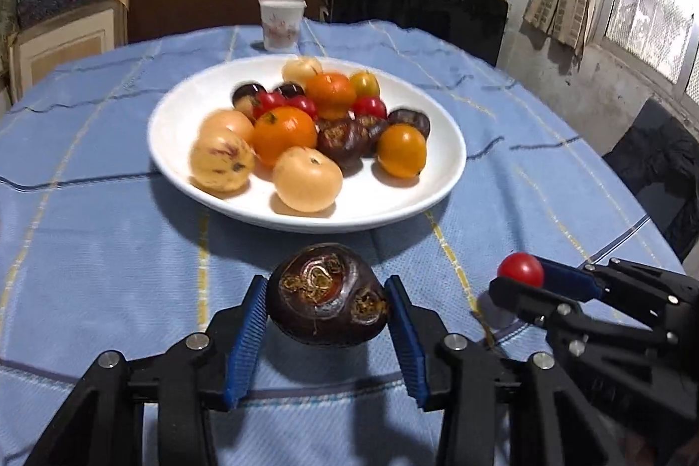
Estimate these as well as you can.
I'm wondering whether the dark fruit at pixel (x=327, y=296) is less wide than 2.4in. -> yes
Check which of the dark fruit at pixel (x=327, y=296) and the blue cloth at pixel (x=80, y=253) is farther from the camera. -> the blue cloth
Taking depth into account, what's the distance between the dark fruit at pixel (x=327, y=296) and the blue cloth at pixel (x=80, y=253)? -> approx. 17.3cm
